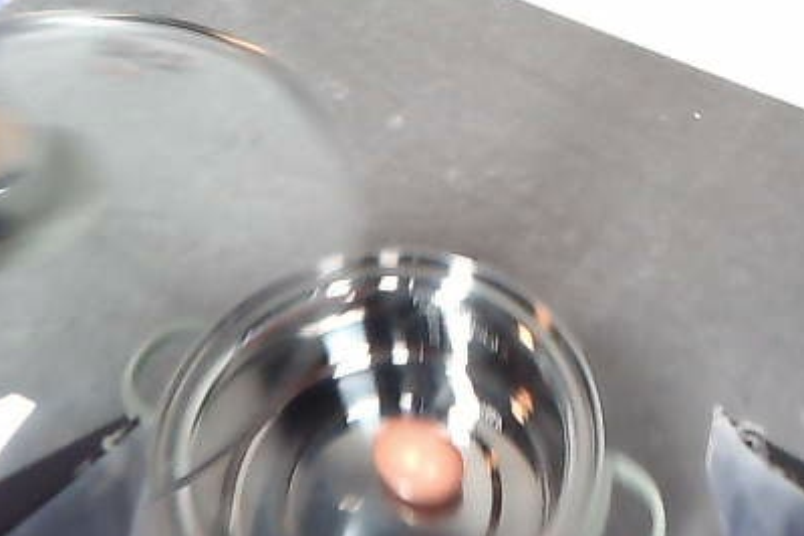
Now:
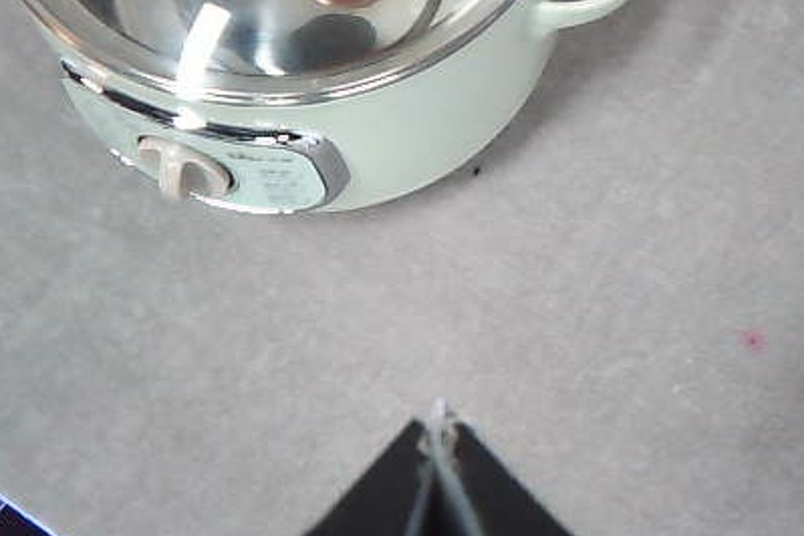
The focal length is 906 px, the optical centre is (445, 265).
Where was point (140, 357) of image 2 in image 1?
out of view
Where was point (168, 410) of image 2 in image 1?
out of view
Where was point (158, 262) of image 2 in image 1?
out of view
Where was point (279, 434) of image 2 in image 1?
out of view
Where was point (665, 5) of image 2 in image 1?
[688, 524]
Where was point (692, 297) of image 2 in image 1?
out of view
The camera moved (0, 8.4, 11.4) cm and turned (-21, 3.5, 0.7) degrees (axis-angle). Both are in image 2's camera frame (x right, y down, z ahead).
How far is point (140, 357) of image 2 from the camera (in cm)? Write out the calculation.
In image 1: out of view, so can't triangulate
Depth by eye ~ 43.6 cm
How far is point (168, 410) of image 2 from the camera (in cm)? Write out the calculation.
In image 1: out of view, so can't triangulate
Depth by eye ~ 43.0 cm
